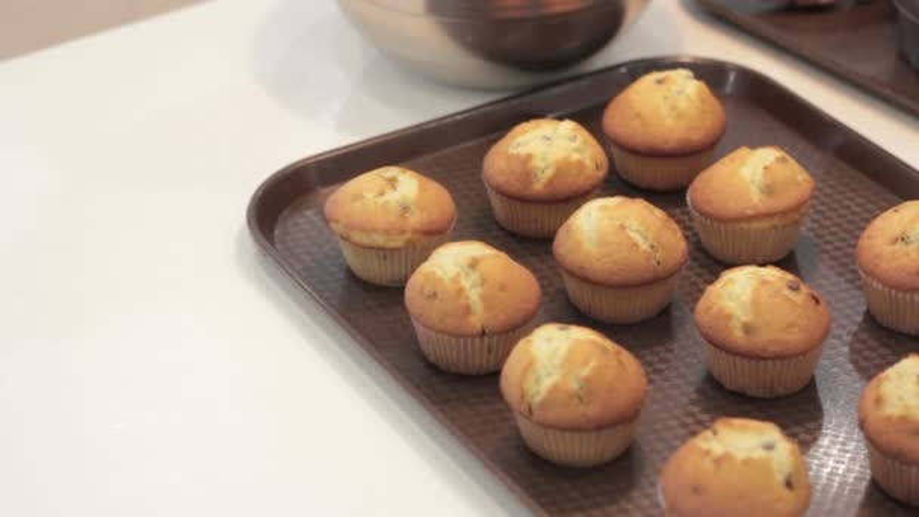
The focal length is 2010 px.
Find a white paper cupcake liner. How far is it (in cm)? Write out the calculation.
Position in the image: (576, 442)
Edge pixels: (523, 440), (629, 443)
Size in pixels = √((629 − 523)² + (443 − 440)²) = 106 px
Physical size ≈ 5.1 cm
Distance from the camera = focal length × physical size / size in pixels = 2010 × 5.1 / 106 = 96.7 cm
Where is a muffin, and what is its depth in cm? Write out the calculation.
Position in the image: (573, 393)
Edge pixels: (520, 340), (628, 446)
Size in pixels = √((628 − 520)² + (446 − 340)²) = 151 px
Physical size ≈ 7.3 cm
Distance from the camera = focal length × physical size / size in pixels = 2010 × 7.3 / 151 = 97.2 cm
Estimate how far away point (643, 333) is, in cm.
108.2
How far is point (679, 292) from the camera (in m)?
1.114
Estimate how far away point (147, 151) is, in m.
1.252
